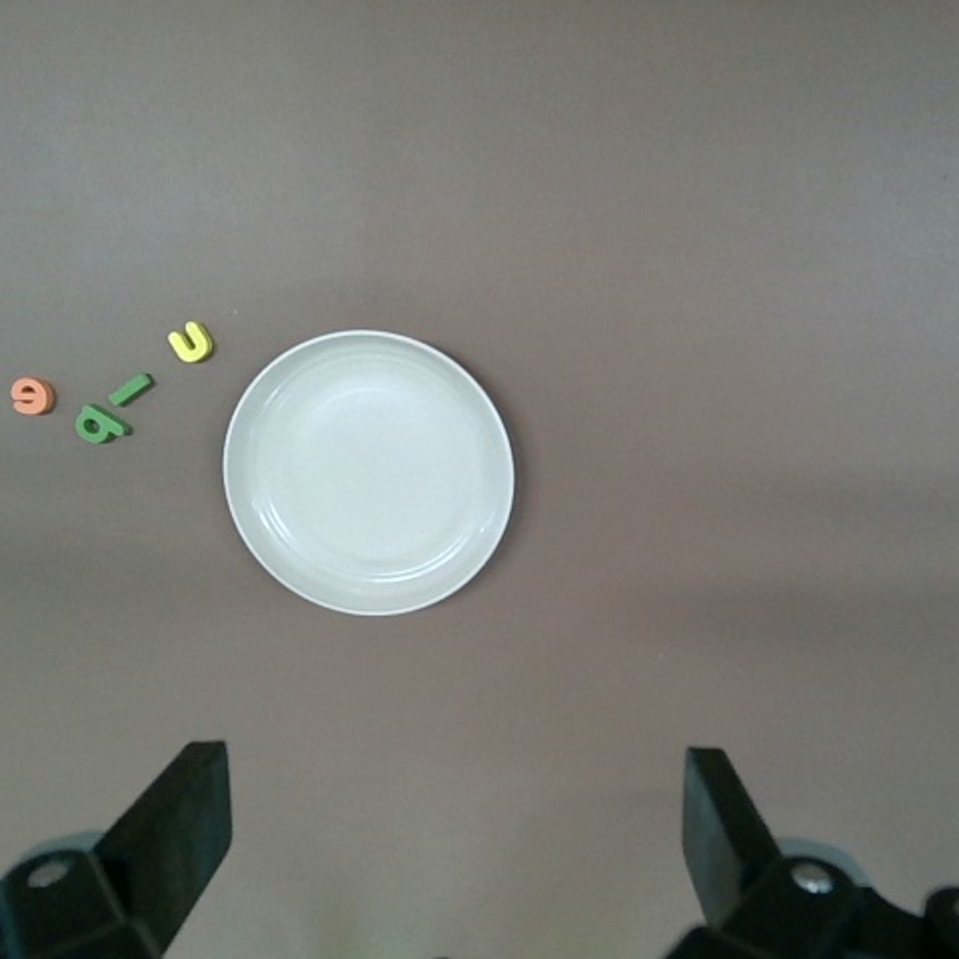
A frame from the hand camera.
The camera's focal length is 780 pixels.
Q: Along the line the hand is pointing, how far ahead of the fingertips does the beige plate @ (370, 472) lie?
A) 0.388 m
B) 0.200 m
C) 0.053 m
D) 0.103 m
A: A)
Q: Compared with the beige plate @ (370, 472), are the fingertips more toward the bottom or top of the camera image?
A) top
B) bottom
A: B)
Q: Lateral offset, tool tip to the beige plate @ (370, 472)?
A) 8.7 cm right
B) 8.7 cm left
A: B)
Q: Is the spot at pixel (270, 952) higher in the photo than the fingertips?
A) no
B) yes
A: A)
